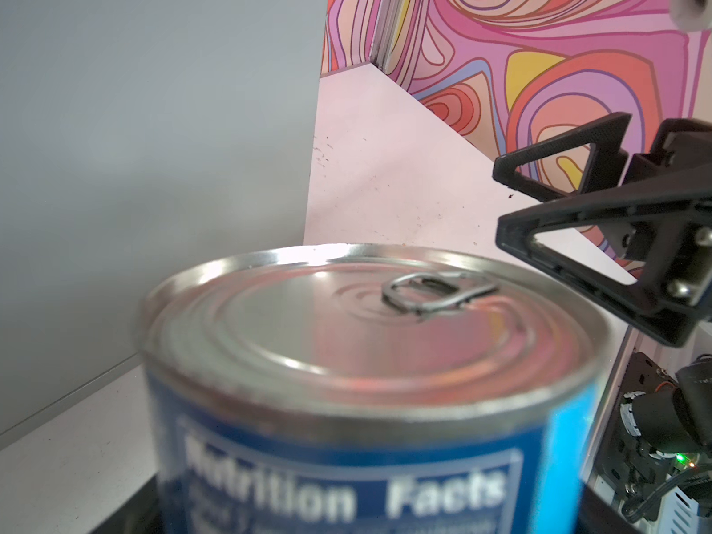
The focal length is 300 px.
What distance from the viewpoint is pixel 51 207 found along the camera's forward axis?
0.151 m

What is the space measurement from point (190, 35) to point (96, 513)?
335mm

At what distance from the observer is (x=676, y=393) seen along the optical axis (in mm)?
335

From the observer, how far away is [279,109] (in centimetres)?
20.0

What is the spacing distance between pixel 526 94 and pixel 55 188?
2.243 feet

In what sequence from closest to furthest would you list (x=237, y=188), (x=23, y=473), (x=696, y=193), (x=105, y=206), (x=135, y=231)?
(x=696, y=193)
(x=105, y=206)
(x=135, y=231)
(x=237, y=188)
(x=23, y=473)

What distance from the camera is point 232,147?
0.644 ft

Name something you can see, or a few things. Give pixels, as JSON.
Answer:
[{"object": "blue-labelled can", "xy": [357, 352]}]

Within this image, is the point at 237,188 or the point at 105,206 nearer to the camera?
the point at 105,206

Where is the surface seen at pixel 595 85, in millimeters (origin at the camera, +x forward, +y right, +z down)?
(482, 396, -282)

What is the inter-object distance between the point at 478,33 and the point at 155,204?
0.655 m

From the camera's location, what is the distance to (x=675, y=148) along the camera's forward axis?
144 millimetres

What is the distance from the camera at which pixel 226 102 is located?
17.1 centimetres

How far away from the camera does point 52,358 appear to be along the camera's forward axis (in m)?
0.224

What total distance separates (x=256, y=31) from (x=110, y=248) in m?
0.150

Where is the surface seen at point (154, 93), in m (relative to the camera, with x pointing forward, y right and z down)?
(0.144, -0.097, -0.078)

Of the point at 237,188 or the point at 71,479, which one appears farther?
the point at 71,479

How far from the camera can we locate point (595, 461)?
353 millimetres
